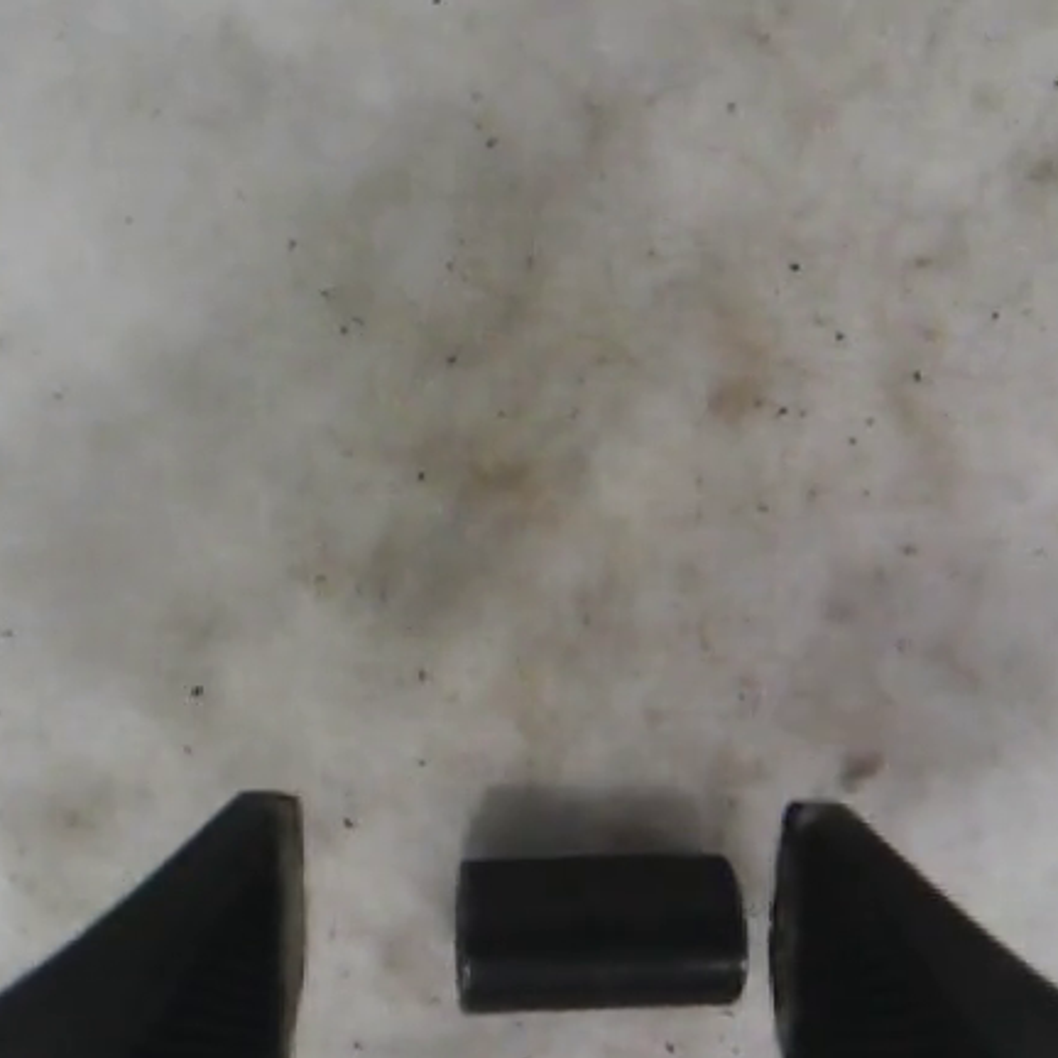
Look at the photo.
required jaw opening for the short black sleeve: 1.8 cm
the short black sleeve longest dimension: 3.4 cm
